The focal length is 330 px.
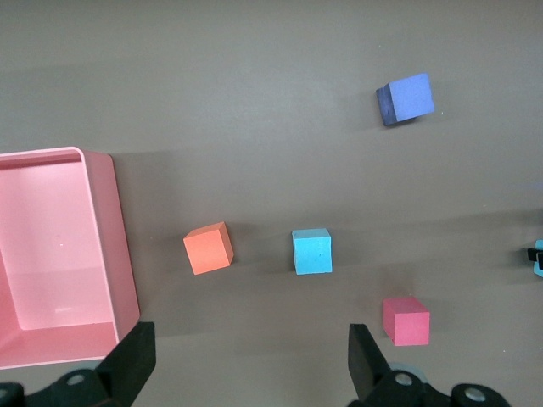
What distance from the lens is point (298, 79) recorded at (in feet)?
1.75

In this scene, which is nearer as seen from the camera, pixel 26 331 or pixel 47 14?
pixel 47 14

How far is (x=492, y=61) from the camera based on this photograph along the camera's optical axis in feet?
1.74

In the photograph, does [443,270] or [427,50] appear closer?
[427,50]

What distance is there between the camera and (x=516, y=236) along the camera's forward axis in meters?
0.58

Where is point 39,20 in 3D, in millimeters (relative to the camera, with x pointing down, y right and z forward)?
(-296, -372, 518)

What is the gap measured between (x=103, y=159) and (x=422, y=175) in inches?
20.71

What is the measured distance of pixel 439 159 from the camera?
55.7 cm

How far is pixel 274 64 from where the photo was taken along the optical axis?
1.742ft

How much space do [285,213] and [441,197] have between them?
0.27 metres

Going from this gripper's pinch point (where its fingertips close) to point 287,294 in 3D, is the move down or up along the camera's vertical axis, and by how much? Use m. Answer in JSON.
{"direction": "down", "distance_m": 0.096}

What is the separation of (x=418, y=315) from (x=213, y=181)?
0.41 m

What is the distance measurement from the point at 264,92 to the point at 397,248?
0.35 m

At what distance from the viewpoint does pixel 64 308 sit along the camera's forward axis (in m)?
0.59

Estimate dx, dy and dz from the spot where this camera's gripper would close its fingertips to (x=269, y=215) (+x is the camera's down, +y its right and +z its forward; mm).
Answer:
(-47, 2, 408)

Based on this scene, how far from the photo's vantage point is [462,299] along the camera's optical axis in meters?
0.60

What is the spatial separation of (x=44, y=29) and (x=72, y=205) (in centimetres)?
28.5

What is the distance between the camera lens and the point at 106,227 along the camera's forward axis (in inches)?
19.74

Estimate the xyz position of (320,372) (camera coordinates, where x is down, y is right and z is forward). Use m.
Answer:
(0.315, 0.088, 0.622)

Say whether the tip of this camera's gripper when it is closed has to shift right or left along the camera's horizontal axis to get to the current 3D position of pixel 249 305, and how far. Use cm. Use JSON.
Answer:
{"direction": "left", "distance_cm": 3.6}

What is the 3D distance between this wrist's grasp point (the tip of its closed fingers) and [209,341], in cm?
49.6

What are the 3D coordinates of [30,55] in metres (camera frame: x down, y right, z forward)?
(-0.245, -0.394, 0.526)

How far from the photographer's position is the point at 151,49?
52.6 cm

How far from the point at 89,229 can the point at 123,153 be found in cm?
14.8

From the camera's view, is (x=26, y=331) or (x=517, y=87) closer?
(x=517, y=87)
